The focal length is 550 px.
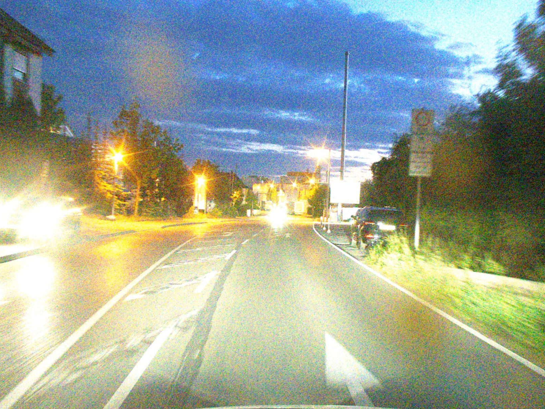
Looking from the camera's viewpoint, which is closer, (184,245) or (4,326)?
(4,326)

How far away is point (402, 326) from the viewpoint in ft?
23.8

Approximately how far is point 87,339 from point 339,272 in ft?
26.1

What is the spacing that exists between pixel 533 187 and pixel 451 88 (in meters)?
3.16

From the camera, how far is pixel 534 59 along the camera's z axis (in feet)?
38.6

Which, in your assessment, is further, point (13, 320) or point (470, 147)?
point (470, 147)

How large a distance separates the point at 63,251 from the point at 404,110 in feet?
35.0

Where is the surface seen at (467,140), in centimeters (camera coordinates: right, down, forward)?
(673, -211, 1897)

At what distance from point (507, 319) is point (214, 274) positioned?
676 cm

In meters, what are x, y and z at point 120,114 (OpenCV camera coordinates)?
(-11.50, -6.51, 41.71)

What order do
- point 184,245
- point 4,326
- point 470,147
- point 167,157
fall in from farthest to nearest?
point 167,157 > point 184,245 > point 470,147 > point 4,326

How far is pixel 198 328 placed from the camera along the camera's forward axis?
22.6ft

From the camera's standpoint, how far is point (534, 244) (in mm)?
14785

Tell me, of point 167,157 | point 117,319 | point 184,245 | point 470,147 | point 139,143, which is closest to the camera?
point 117,319

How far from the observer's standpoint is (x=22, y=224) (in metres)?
17.4

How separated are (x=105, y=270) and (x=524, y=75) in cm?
1009

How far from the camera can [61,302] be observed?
27.2 ft

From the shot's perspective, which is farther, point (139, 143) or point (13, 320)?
point (139, 143)

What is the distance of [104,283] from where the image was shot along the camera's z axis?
10273mm

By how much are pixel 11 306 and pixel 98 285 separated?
7.52 ft

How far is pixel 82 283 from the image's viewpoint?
10.1 meters

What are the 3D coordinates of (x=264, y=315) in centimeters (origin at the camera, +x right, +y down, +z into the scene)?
(-12, 150, 783)

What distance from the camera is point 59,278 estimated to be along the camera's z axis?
1068cm
